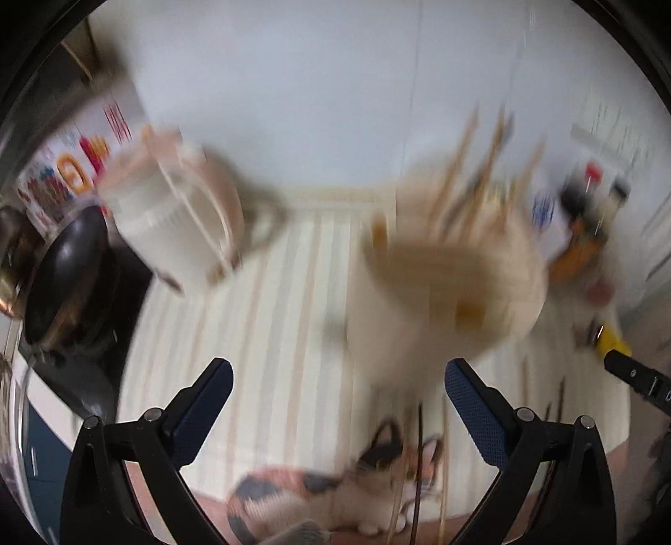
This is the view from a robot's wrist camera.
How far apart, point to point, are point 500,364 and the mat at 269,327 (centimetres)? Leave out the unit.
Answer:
31.3
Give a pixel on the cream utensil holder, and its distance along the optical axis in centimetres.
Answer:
445,294, 12.8 cm
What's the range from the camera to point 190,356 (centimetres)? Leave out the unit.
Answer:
30.0
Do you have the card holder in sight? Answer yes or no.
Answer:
No.
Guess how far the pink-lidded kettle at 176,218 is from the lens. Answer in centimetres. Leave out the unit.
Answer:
23.6
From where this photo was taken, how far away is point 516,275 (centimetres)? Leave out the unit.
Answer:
13.2
